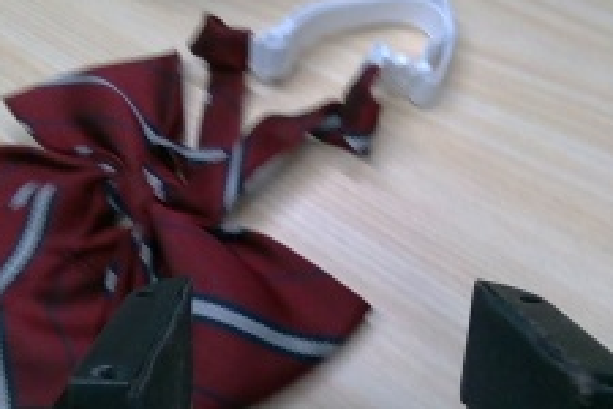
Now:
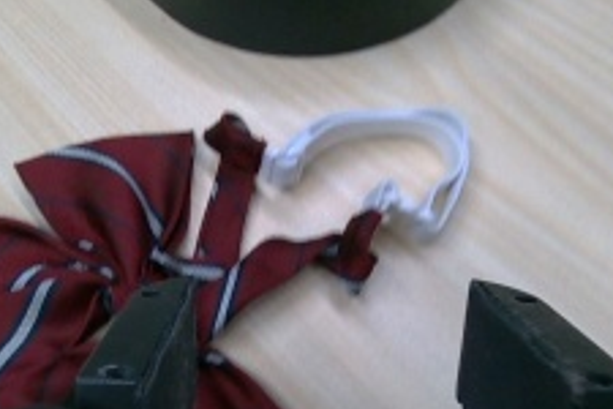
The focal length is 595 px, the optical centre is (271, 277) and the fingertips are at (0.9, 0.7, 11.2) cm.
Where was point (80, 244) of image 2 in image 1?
[77, 150]
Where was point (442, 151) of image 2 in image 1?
[425, 27]
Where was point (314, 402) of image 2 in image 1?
[343, 260]
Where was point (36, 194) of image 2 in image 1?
[27, 120]
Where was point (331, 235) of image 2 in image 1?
[328, 105]
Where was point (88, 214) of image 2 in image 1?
[81, 125]
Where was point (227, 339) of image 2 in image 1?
[241, 210]
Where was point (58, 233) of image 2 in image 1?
[53, 146]
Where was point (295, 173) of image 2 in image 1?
[284, 64]
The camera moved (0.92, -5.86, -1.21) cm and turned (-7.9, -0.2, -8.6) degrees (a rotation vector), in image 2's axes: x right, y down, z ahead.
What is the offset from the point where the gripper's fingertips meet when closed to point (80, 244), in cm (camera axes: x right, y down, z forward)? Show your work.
Same point in image 1: (77, 150)
Lens distortion: small
Corrected for the turn = (77, 150) rotated by (7.9, 0.2, 8.6) degrees = (99, 32)
Shift in y = 32 − 244 = -212 px
Pixels from centre = 32 − 277 = -245 px
Depth = (focal length × move down − pixels from centre × move ahead) ÷ shift = (595 × (-5.86) − (-245) × (-1.21)) ÷ (-212) = (-3486.7 − 296.45) ÷ (-212) = -3783.15 ÷ (-212) = 17.8 cm
Right of the camera = (x − centre x) × depth ÷ focal length = (80 − 271) × 17.8 ÷ 595 = -5.7 cm
Down from the camera = (y − centre y) × depth ÷ focal length = (244 − 277) × 17.8 ÷ 595 = -1.0 cm
From the fingertips = (right, down, depth) − fingertips = (-5.7, -1.0, 17.8) − (0.9, 0.7, 11.2) = (-6.6, -1.7, 6.6) cm
Is that point where the fingertips would close? no
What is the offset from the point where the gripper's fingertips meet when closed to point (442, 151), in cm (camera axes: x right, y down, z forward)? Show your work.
Same point in image 1: (425, 27)
Lens distortion: small
Corrected for the turn = (425, 27) rotated by (7.9, 0.2, 8.6) degrees = (482, -47)
Shift in y = -47 − 151 = -198 px
Pixels from centre = -47 − 277 = -324 px
Depth = (focal length × move down − pixels from centre × move ahead) ÷ shift = (595 × (-5.86) − (-324) × (-1.21)) ÷ (-198) = (-3486.7 − 392.04) ÷ (-198) = -3878.74 ÷ (-198) = 19.6 cm
Right of the camera = (x − centre x) × depth ÷ focal length = (442 − 271) × 19.6 ÷ 595 = 5.6 cm
Down from the camera = (y − centre y) × depth ÷ focal length = (151 − 277) × 19.6 ÷ 595 = -4.2 cm
From the fingertips = (right, down, depth) − fingertips = (5.6, -4.2, 19.6) − (0.9, 0.7, 11.2) = (4.7, -4.9, 8.4) cm
Is that point where the fingertips would close? no
